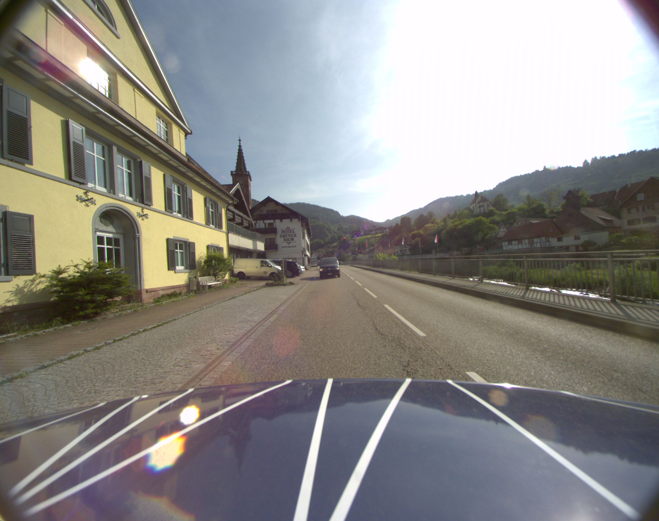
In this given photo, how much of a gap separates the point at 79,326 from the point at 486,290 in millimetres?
13669

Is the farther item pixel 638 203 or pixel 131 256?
pixel 638 203

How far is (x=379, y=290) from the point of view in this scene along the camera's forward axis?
41.2 ft

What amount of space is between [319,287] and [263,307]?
21.8 ft

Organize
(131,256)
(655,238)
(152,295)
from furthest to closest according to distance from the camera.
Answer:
(655,238), (152,295), (131,256)

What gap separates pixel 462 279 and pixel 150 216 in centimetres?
1522

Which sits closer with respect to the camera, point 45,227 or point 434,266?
point 45,227

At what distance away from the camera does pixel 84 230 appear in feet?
24.4

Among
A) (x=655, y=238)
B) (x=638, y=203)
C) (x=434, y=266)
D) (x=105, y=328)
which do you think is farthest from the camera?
(x=638, y=203)

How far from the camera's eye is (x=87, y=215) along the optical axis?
753cm

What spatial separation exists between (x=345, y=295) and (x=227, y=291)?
7088mm

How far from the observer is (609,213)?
254ft

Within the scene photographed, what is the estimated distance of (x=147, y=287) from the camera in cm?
988

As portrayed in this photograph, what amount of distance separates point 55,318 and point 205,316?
373 centimetres

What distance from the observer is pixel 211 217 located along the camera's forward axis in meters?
16.5

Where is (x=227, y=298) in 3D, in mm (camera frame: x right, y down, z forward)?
(-4881, 1674, 10988)

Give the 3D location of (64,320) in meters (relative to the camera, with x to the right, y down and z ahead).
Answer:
(-7.30, 1.58, 6.34)

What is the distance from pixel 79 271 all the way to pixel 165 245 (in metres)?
4.01

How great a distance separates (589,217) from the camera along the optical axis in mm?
62035

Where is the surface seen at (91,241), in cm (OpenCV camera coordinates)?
(-792, -72, 766)

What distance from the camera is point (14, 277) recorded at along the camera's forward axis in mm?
5690

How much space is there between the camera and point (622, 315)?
205 inches
